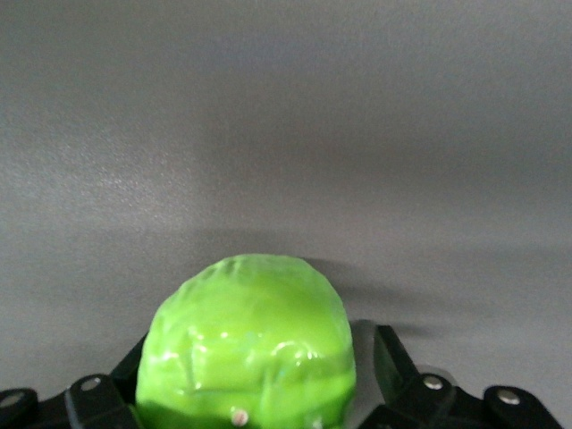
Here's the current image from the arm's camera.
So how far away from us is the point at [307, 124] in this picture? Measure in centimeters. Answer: I'd say 15.5 centimeters.
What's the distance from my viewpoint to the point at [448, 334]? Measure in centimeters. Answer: Maybe 15.7 centimeters.
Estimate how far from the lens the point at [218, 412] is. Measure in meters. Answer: About 0.090 meters from the camera.
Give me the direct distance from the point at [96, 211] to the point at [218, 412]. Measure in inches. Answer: Around 4.2 inches.
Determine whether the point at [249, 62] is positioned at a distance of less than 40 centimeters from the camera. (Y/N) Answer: Y
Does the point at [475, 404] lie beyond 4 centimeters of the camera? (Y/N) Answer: Y
